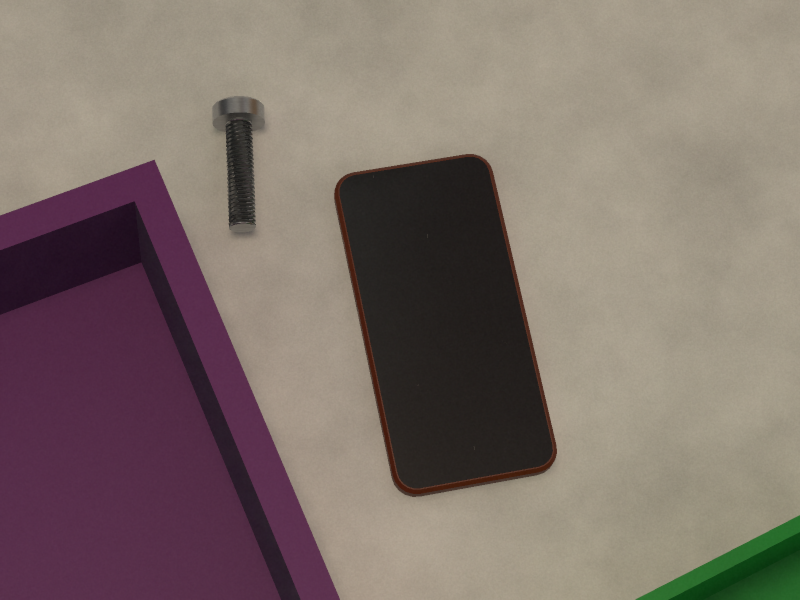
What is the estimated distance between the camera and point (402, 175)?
955 mm

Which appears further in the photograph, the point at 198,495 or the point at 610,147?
the point at 610,147

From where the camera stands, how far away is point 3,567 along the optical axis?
0.892 metres

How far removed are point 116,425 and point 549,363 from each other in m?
0.186

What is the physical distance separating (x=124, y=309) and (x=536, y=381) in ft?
0.582

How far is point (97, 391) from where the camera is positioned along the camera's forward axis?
919 mm

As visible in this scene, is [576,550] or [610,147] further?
[610,147]

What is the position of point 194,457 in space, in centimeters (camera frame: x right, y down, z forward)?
(-8.6, 6.6, 91.3)

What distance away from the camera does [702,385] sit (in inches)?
37.11

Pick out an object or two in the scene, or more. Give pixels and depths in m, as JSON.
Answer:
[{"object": "phone", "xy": [444, 325], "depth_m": 0.934}]

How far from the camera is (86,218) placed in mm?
867

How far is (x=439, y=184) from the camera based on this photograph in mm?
955

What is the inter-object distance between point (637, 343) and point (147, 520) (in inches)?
8.78

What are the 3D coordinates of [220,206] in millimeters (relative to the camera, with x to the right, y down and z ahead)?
(-78, -41, 953)

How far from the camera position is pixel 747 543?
2.746 feet

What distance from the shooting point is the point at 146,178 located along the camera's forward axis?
0.874 m

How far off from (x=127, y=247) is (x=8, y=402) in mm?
81

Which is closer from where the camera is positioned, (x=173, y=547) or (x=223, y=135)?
(x=173, y=547)
